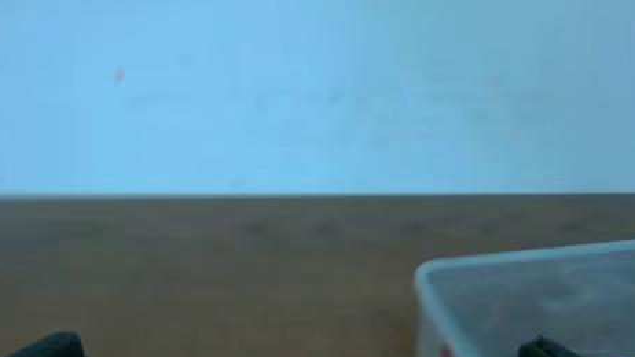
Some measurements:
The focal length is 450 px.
By my estimate, the spot at (227,317) is 0.389 m from the camera.
The direct distance between the spot at (191,208) and the spot at (623,315) works out to 0.483 m.
Out of the spot at (6,271) and the spot at (627,146), the one further from the camera is the spot at (627,146).
The range from the camera to the spot at (623,315) is 0.382 m.
Depth-wise, of the spot at (594,157) and the spot at (237,338), the nearer is the spot at (237,338).
